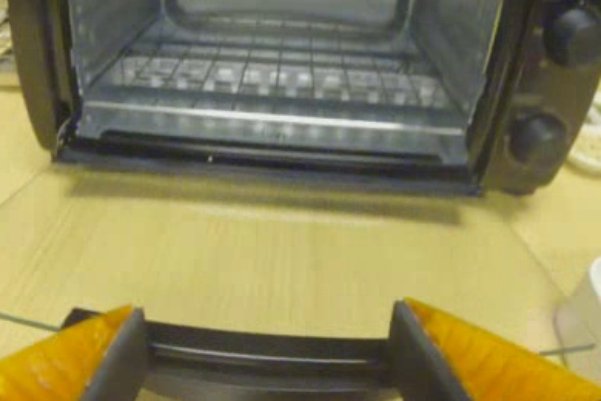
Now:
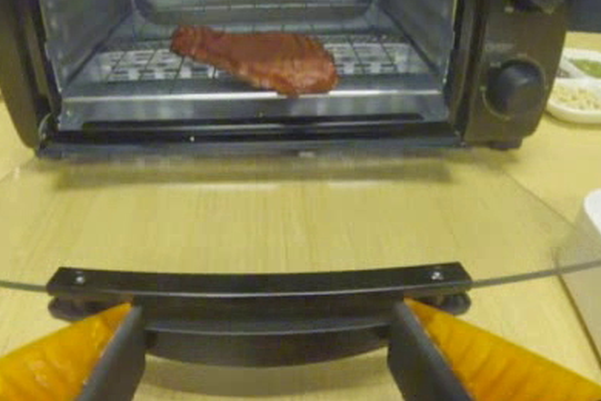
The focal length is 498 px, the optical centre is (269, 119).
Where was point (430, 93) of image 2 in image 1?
[452, 133]
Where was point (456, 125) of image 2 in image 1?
[474, 171]
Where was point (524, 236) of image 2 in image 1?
[526, 290]
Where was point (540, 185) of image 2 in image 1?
[548, 240]
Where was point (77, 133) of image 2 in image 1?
[95, 142]
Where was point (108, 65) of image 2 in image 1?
[132, 70]
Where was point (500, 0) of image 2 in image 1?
[535, 53]
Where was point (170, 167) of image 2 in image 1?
[184, 183]
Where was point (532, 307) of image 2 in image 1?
hidden
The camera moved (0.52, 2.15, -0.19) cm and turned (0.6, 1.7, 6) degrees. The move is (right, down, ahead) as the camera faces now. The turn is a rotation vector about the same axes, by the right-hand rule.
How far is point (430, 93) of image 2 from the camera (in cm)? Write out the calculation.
Same point in image 1: (452, 133)
Lens distortion: too large to triangulate
Depth by eye ~ 30.5 cm
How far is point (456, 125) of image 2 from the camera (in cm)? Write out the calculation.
Same point in image 1: (474, 171)
Lens distortion: too large to triangulate
Depth by eye ~ 29.7 cm
